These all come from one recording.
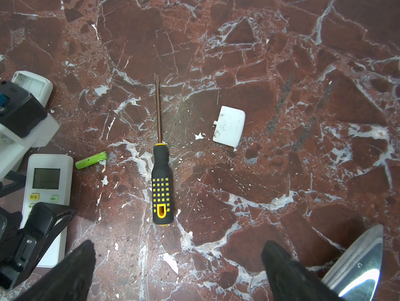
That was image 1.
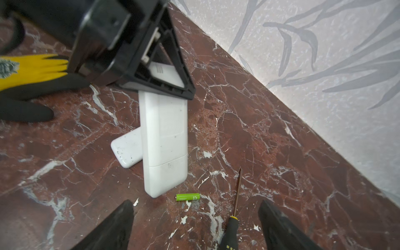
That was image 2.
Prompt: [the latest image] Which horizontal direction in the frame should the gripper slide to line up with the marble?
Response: left

